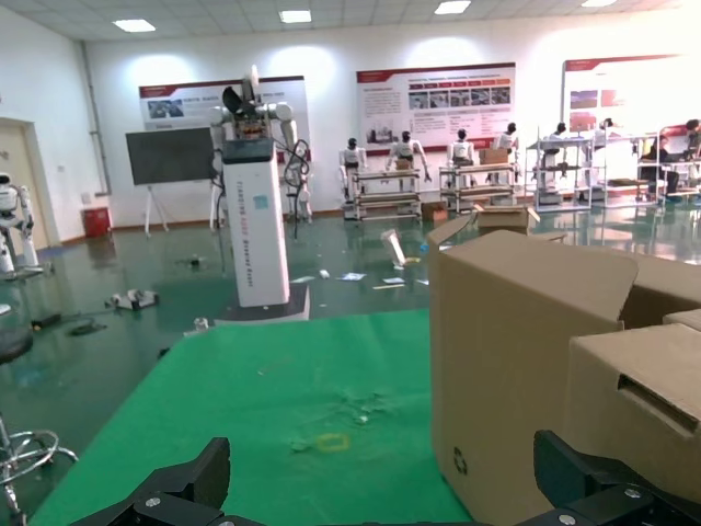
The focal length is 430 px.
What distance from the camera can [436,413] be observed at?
16.35 inches

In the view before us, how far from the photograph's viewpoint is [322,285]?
3.421m

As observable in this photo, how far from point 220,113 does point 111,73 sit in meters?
4.661

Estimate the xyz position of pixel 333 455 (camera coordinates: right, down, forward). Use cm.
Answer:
(-1.6, 21.6, 47.7)

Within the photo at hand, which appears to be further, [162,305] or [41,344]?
[162,305]

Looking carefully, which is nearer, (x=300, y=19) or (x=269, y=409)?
(x=269, y=409)

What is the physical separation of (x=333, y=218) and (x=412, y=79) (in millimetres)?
2233

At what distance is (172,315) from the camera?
3.091 meters

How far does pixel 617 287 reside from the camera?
0.219 metres

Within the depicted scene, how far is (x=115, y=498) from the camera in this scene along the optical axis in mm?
424

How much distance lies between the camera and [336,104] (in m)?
6.023

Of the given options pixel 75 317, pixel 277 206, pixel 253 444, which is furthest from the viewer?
pixel 75 317

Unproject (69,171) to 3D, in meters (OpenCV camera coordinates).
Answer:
(-3.661, -1.176, 5.595)

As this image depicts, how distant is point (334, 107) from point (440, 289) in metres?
6.071

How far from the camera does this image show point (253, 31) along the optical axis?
5.807 m

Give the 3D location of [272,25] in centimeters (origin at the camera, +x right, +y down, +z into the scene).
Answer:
(-102.4, -317.9, 576.9)

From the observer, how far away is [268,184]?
2.296 metres

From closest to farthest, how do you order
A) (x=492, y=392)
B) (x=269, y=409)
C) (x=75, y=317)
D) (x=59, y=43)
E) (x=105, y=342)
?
1. (x=492, y=392)
2. (x=269, y=409)
3. (x=105, y=342)
4. (x=75, y=317)
5. (x=59, y=43)

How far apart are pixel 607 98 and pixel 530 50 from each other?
1.249m

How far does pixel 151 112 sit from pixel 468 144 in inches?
176.10

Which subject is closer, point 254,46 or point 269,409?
point 269,409

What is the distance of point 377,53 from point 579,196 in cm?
344.4

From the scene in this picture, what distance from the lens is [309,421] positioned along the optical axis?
1.781ft
